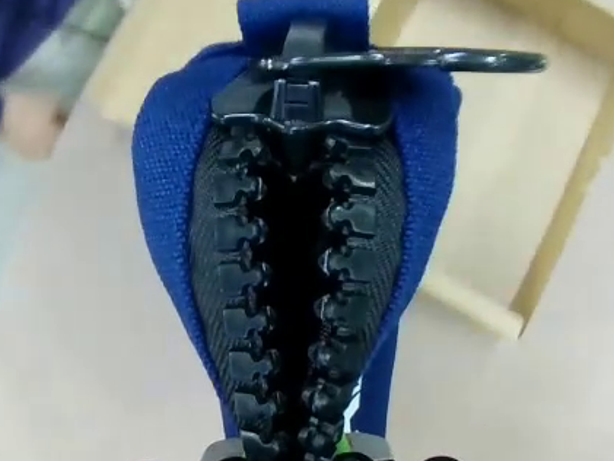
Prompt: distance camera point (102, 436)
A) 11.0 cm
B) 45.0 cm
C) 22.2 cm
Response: B)

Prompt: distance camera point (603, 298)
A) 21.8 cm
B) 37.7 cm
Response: B)

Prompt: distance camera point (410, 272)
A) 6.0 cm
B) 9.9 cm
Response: B)

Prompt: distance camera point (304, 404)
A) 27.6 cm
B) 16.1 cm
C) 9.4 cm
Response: C)

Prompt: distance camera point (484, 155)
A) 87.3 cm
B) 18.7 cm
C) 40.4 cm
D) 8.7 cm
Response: C)

